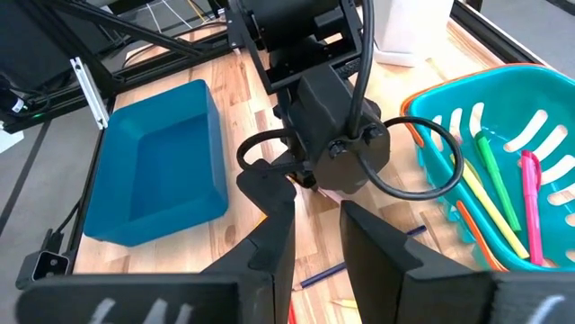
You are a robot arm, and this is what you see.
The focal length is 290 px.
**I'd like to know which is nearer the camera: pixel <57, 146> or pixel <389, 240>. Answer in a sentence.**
The closer one is pixel <389, 240>.

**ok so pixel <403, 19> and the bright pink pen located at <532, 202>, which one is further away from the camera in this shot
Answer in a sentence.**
It's pixel <403, 19>.

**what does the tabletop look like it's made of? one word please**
wood

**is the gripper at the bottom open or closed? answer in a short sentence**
it's partly open, with a gap between the two fingers.

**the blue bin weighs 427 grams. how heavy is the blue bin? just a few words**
427 grams

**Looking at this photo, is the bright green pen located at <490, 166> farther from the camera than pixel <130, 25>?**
no

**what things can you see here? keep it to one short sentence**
there's a blue bin, a teal basket with colorful pens, a few more pens on the table, and black robot parts with cables.

